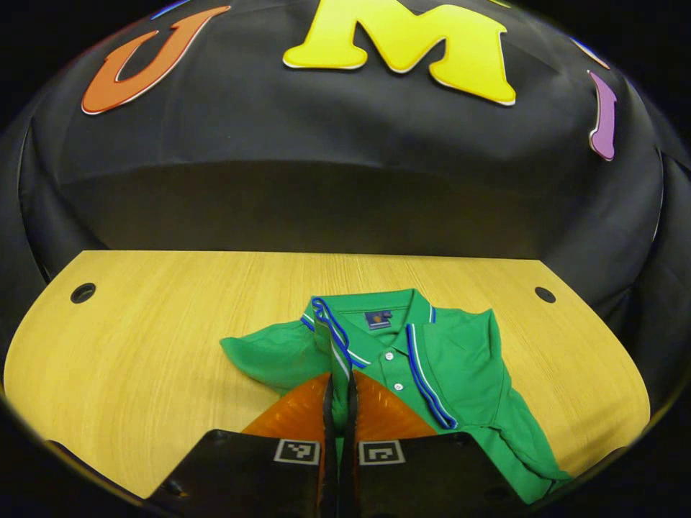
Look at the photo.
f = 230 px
Depth-wise, which is further back, the surface at (414, 342) or the surface at (492, 132)? -> The surface at (492, 132)
Which one is deeper in the image, the surface at (324, 186) or the green polo shirt @ (461, 360)? -> The surface at (324, 186)
Can you estimate how far the green polo shirt @ (461, 360) is from the surface at (500, 162)? Roughly is fine. -> 33 centimetres
Please tell me whether the sleeve cloth @ (262, 356) or the surface at (494, 112) is farther from the camera. -> The surface at (494, 112)
What's the distance from my viewpoint to the surface at (500, 162)? Roughly is fine. -> 28 centimetres
In the actual world, the surface at (499, 308) is how far from the sleeve cloth @ (262, 356)? Roughly is fine. -> 31 centimetres
